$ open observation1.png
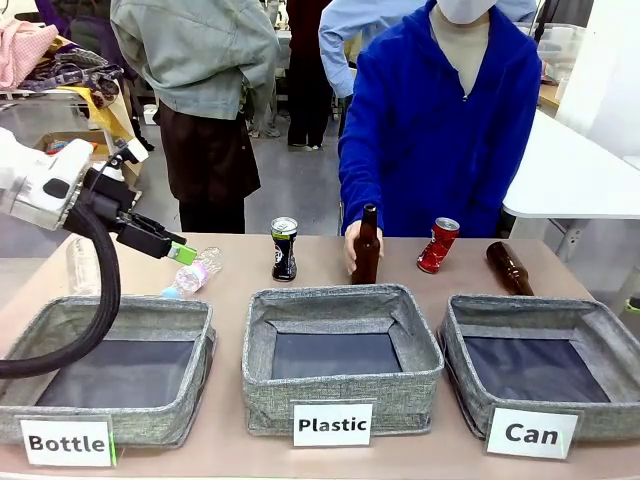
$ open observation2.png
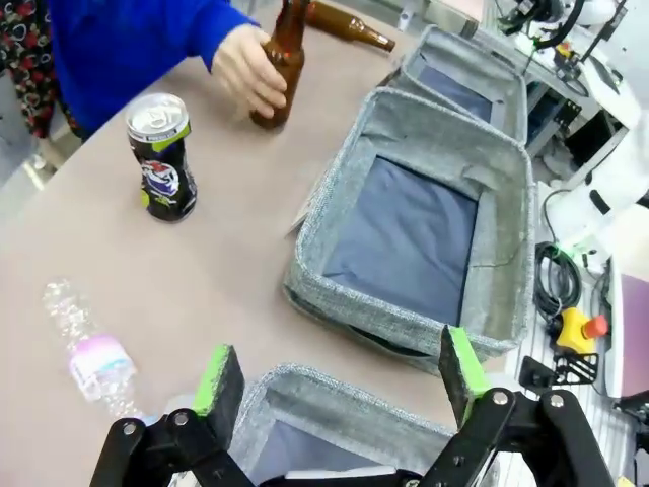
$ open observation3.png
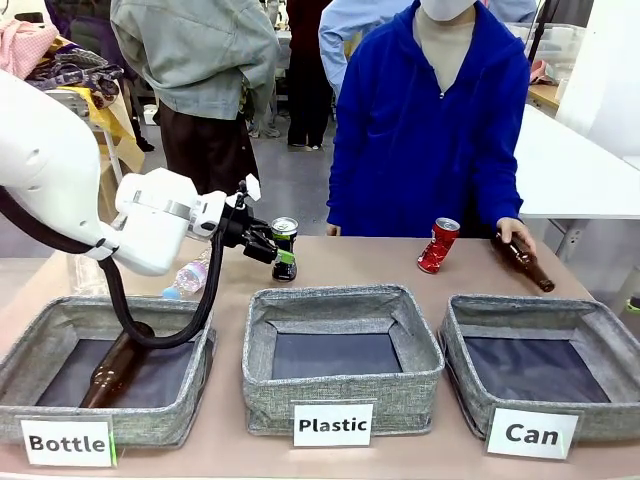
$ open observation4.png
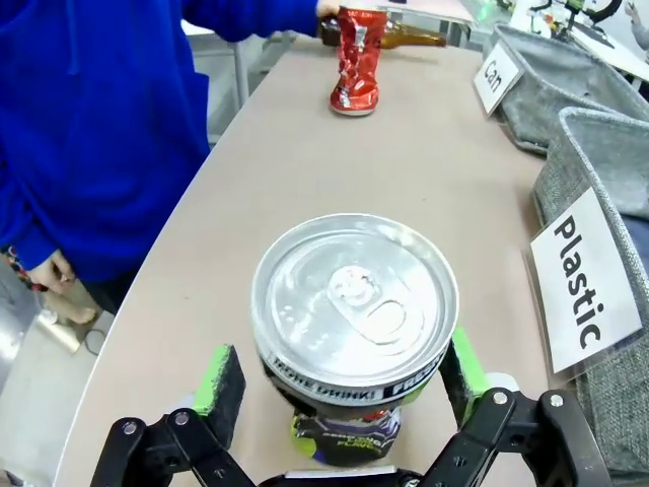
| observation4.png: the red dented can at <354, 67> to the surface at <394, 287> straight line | 0.34 meters |
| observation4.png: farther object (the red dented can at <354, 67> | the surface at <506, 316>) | The red dented can at <354, 67> |
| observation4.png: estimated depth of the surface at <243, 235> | 0.27 meters |
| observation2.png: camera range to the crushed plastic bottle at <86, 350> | 0.24 meters |
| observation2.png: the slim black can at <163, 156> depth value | 0.29 meters |
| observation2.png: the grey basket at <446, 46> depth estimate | 0.63 meters |
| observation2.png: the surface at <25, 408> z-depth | 0.24 meters |
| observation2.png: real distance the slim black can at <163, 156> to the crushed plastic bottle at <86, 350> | 0.18 meters |
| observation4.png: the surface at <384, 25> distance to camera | 0.34 meters |
